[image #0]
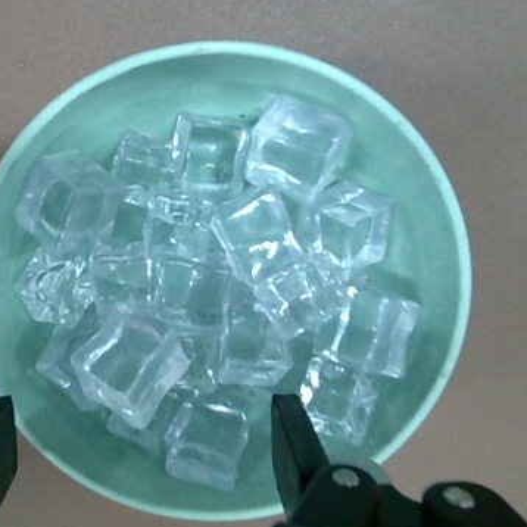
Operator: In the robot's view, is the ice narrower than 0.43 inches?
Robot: No
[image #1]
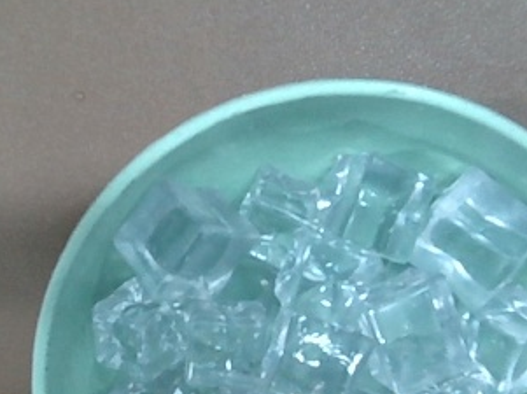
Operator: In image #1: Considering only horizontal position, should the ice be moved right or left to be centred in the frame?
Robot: left
